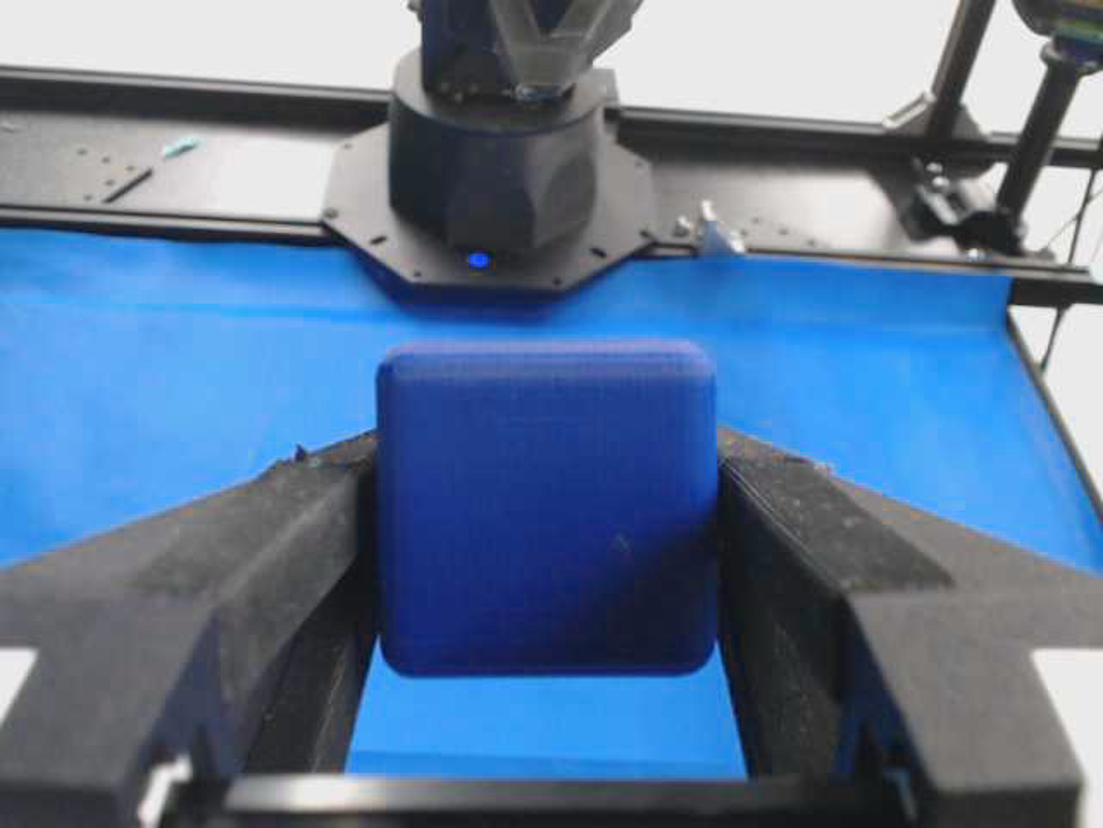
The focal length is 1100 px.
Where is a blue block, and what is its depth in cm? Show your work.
Location: (548, 466)
Edge pixels: (380, 508), (714, 508)
Size in the image = 714 - 380 = 334 px
Actual size ≈ 4.2 cm
Distance = focal length · actual size / size in the image = 1100 · 4.2 / 334 = 13.8 cm
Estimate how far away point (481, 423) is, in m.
0.135
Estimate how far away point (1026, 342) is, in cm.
63.2
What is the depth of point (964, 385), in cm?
60.8
